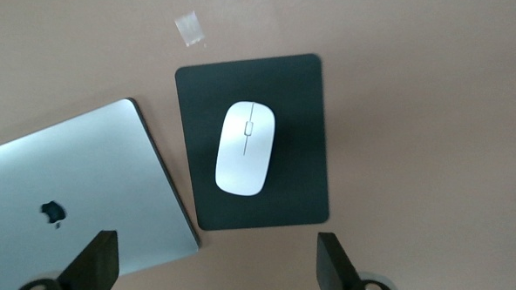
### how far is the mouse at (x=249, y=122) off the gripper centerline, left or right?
Right by 2.1 centimetres

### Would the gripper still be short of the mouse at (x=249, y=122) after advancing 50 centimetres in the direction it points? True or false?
False

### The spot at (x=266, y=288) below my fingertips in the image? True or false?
True

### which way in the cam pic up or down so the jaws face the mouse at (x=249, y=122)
Up

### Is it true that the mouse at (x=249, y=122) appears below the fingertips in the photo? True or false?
False

